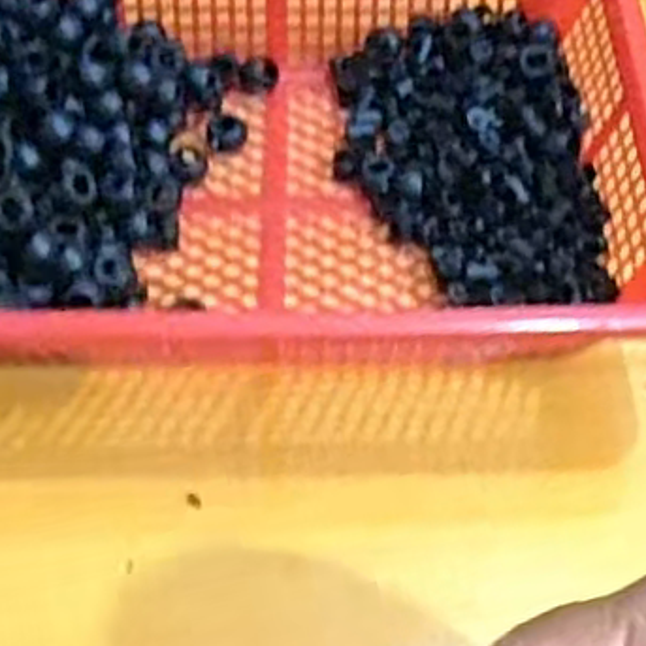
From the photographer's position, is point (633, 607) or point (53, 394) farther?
point (53, 394)

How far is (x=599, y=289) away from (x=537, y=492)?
0.08 meters

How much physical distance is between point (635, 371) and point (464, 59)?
154 millimetres

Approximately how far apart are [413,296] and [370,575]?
0.12 metres

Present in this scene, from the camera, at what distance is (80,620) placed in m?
0.39

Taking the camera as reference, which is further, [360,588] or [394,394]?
[394,394]

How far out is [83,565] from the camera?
1.318ft

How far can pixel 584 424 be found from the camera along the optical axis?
1.422 feet

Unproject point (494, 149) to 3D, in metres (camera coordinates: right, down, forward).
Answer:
(0.070, -0.071, 0.466)

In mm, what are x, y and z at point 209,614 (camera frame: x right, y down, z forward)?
(-37, 96, 395)

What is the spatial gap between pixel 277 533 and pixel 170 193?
0.503 feet

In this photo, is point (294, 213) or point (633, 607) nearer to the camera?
point (633, 607)

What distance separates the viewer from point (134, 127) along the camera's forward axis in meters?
0.49

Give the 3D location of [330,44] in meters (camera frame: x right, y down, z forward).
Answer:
(0.003, -0.129, 0.527)

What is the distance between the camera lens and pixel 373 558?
0.40 metres

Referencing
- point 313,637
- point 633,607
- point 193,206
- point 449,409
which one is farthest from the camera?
point 193,206

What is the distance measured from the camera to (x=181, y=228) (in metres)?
0.48

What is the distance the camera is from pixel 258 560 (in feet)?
1.33

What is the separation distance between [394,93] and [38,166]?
15.5 centimetres

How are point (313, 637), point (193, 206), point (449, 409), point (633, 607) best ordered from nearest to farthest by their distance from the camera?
point (633, 607), point (313, 637), point (449, 409), point (193, 206)

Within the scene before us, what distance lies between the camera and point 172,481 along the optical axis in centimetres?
42.0

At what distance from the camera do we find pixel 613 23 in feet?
1.50

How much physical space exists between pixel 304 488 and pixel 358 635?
5.5cm
